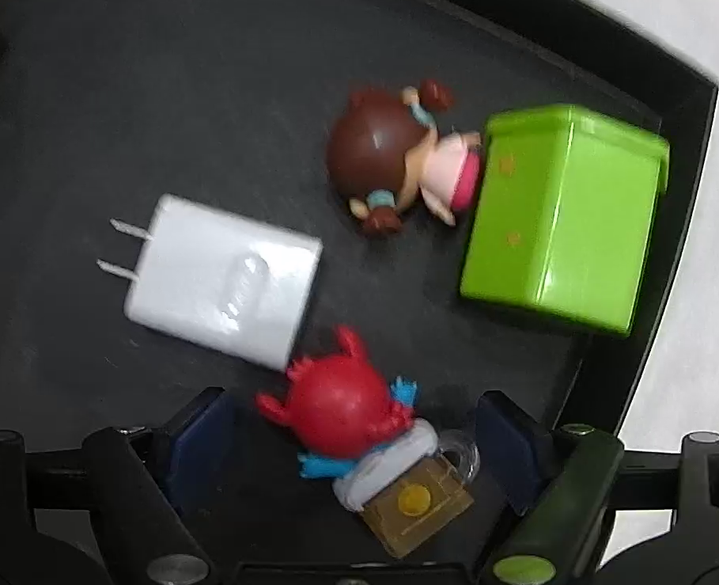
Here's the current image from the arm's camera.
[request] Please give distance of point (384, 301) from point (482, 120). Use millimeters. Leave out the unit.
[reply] 68
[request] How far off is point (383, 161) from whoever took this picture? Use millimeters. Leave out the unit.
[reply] 154
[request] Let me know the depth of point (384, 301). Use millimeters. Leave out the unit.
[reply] 177
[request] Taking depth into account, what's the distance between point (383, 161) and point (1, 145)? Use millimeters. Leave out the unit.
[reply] 133
